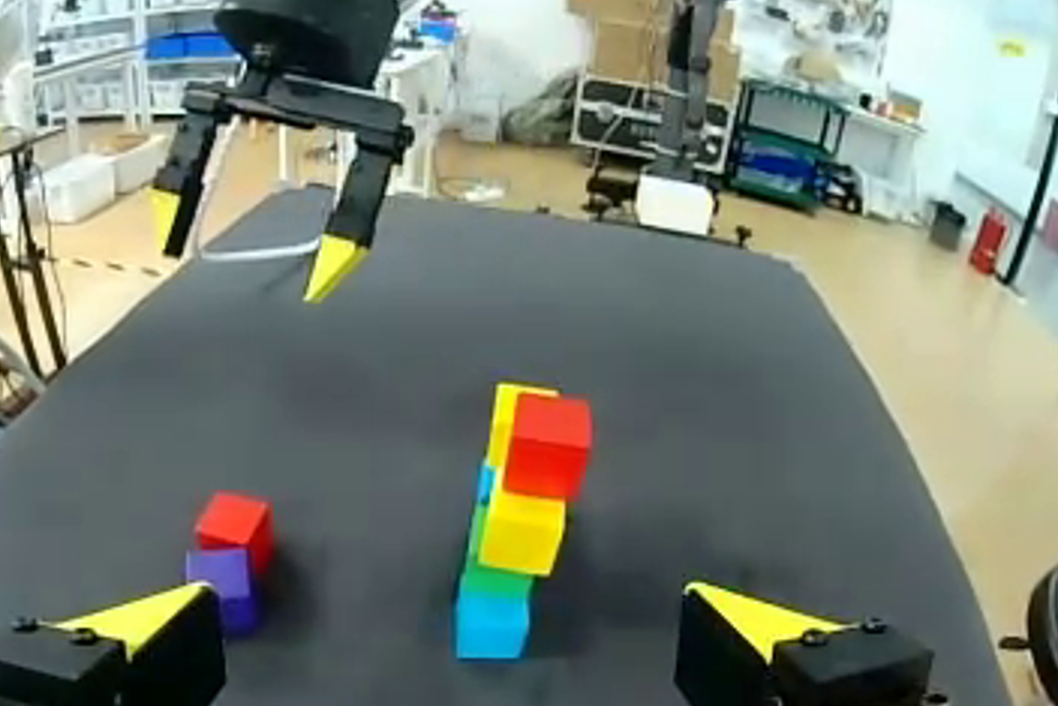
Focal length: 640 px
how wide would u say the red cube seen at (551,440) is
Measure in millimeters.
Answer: 30
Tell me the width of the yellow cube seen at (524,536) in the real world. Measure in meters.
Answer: 0.031
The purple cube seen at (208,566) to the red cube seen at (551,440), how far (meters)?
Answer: 0.171
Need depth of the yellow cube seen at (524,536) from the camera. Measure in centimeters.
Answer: 24.4
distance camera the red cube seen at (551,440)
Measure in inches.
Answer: 9.3
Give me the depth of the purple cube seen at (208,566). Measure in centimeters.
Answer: 27.1
